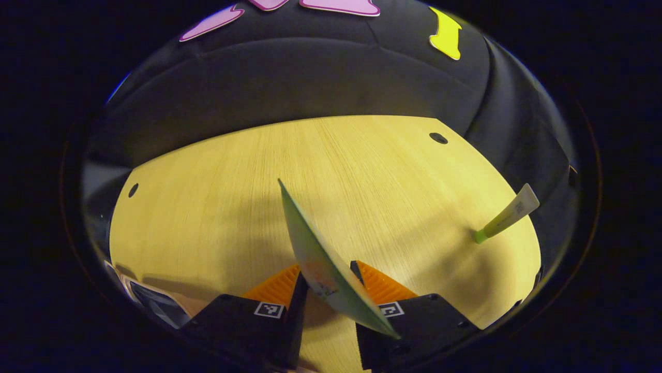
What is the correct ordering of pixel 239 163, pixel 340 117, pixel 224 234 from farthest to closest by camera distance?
pixel 340 117
pixel 239 163
pixel 224 234

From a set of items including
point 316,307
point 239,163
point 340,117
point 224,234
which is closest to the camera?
point 316,307

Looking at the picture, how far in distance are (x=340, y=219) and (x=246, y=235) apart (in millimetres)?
117

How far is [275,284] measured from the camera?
98 millimetres

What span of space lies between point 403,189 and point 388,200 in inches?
1.49

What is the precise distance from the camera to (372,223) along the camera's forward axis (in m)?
0.197

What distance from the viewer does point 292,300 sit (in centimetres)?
8.1

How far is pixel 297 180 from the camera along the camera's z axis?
9.18 inches

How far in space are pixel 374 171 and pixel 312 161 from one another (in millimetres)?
100

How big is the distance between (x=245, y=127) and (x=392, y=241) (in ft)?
1.244

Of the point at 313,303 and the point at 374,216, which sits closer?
the point at 313,303

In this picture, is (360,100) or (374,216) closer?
(374,216)

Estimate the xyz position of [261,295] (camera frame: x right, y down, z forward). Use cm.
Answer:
(-4.5, 7.9, 8.2)

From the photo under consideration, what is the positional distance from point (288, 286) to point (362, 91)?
40.5 cm

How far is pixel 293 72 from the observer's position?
23.2 cm

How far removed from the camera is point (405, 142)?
314 millimetres

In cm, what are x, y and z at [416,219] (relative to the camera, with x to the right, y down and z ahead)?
(11.7, 4.6, 20.0)

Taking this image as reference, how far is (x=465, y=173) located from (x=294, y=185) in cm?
35.3

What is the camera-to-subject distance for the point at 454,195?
0.231m

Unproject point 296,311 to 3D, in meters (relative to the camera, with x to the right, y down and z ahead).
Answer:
(-0.020, 0.081, 0.071)

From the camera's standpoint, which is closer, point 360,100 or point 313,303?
point 313,303

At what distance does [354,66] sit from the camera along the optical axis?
24.4cm

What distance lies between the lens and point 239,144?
0.285 m
